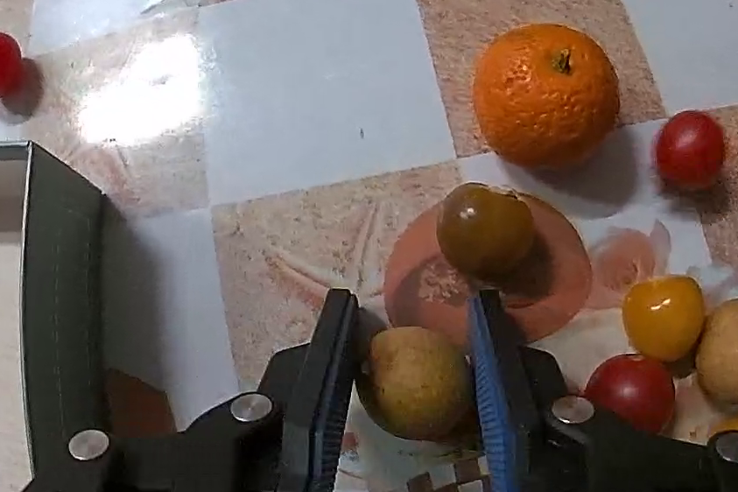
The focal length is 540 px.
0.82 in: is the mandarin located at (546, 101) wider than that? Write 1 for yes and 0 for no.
1
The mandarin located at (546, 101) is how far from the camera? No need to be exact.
5 in.
